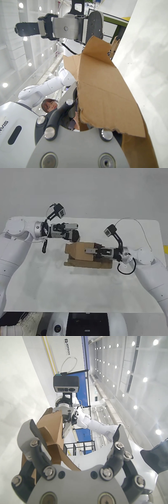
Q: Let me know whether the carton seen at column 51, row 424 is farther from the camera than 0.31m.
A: no
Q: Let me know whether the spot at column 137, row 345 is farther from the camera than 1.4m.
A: yes
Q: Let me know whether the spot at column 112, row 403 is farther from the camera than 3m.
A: yes
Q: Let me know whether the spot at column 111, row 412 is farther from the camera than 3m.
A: yes
